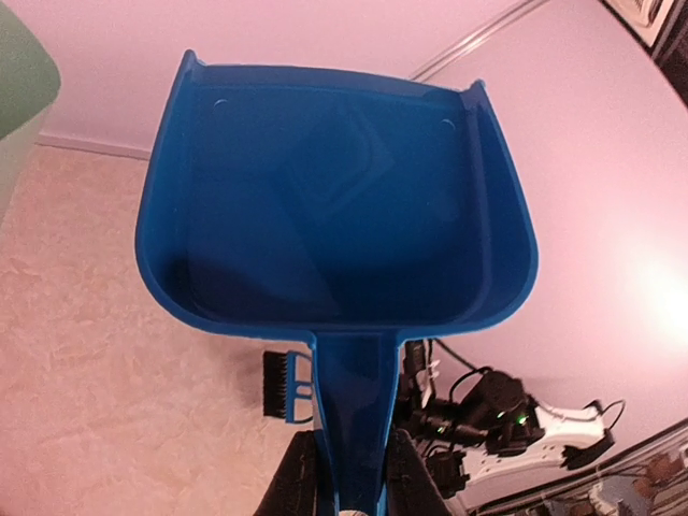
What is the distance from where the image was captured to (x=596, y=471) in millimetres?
646

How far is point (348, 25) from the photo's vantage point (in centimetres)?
58.4

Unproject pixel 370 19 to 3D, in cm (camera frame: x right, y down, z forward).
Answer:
(4.6, -43.2, 59.4)

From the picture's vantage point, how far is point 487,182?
13.1cm

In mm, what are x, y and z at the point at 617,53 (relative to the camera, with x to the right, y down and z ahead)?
(603, -454, 601)

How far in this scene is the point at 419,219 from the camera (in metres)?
0.130

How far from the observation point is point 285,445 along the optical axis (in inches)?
20.78

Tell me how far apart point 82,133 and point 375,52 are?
0.567m

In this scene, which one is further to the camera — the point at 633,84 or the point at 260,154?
the point at 633,84

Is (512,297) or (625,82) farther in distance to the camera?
(625,82)

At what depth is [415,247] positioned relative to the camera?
12.7 cm

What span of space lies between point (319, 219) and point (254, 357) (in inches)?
19.87

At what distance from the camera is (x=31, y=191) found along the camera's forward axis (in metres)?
0.383

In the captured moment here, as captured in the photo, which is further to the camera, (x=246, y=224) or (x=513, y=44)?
(x=513, y=44)

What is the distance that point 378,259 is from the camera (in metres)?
0.125

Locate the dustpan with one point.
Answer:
[334, 204]

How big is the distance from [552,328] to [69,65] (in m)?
0.970

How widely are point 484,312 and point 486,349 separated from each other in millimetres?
756
